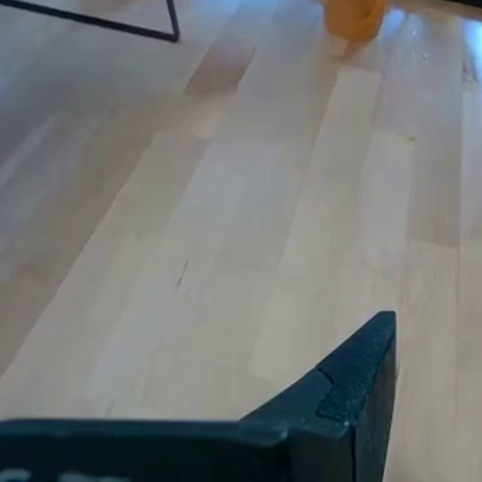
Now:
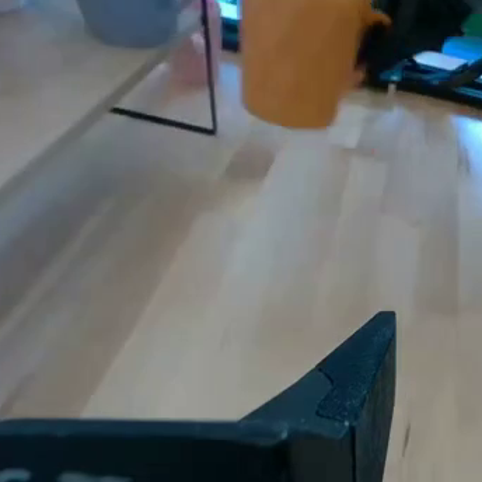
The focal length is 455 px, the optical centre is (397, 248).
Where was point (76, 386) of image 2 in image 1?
[5, 328]
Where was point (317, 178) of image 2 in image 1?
[296, 90]
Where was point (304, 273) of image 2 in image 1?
[278, 197]
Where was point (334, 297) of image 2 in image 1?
[312, 224]
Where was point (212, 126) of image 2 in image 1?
[173, 31]
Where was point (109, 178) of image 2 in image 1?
[51, 93]
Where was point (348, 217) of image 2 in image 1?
[331, 134]
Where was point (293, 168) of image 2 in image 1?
[268, 79]
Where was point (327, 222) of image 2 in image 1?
[306, 139]
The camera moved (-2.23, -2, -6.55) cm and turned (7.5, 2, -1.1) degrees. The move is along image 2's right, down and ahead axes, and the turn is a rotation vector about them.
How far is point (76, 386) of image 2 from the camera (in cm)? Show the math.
Same point in image 1: (5, 328)
Lens distortion: too large to triangulate
Depth by eye ≈ 33.7 cm
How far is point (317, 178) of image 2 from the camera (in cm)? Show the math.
Same point in image 1: (296, 90)
Lens distortion: small
Corrected for the turn = (296, 90) rotated by (-7.5, -2, 1.1) degrees = (286, 151)
Parallax in x = 286 - 317 = -31 px
Pixels from centre = 286 - 397 = -111 px
Depth = (focal length · move right - pixels from centre · move ahead) / parallax = (455 · (-2.23) - (-111) · (-6.55)) / (-31) = (-1014.65 - 727.05) / (-31) = -1741.7 / (-31) = 56.2 cm
